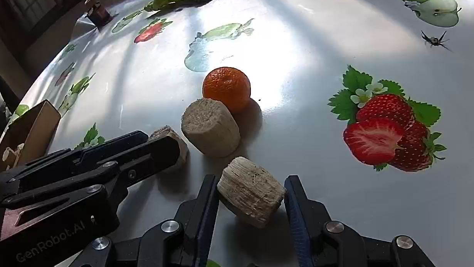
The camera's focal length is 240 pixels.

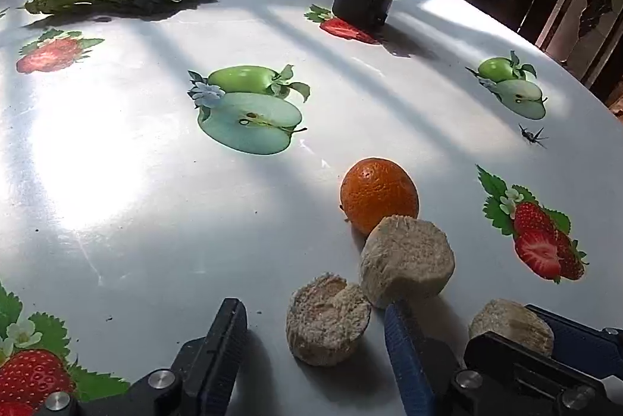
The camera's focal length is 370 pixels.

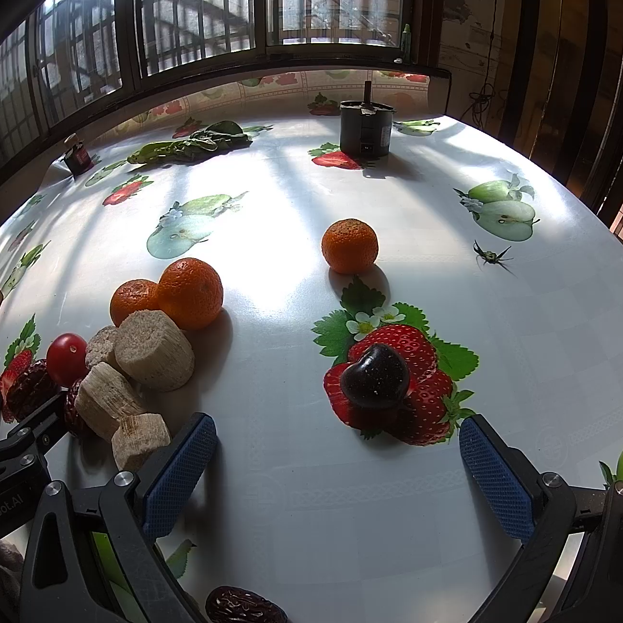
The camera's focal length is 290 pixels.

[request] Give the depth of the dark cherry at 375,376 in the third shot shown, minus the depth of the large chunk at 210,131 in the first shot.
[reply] -1.1in.
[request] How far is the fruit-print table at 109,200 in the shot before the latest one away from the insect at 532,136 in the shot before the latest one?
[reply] 12.1in.
